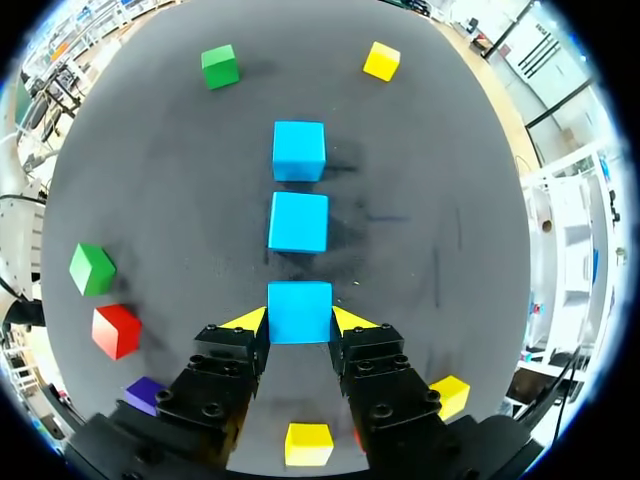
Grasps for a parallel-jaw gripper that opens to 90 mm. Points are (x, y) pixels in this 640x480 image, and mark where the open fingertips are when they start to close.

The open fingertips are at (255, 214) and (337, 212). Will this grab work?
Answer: Yes

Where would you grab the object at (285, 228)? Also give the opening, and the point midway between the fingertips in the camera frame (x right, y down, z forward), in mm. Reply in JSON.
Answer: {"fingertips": [[255, 225], [338, 229]], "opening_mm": 52, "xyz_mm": [-5, -3, 131]}

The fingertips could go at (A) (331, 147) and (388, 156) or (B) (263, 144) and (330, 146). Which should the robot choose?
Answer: B

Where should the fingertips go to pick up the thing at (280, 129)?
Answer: [[259, 157], [335, 160]]

